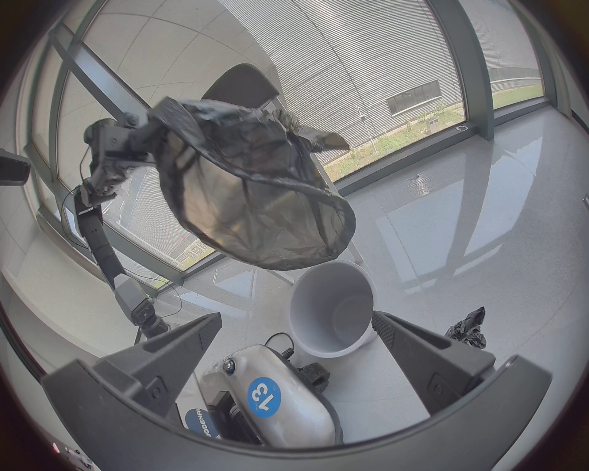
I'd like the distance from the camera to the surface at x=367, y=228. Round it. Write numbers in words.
Sixty-six centimetres

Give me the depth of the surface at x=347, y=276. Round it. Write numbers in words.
Forty centimetres

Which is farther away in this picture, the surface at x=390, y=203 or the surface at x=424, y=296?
The surface at x=390, y=203

